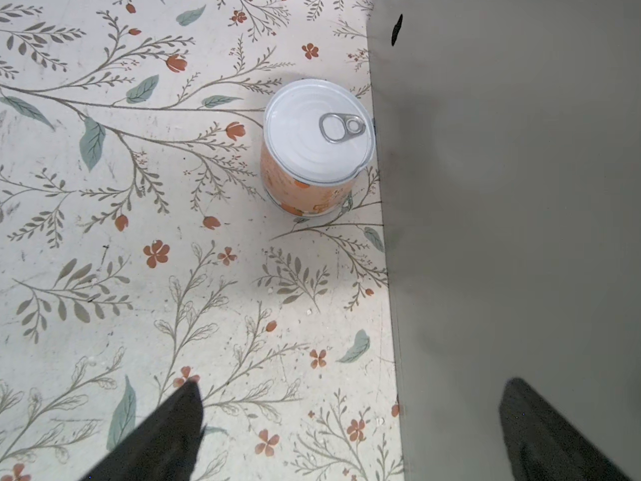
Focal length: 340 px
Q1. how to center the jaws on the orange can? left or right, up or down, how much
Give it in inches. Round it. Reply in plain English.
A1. 1 inch left and 1 inch up in the tool frame.

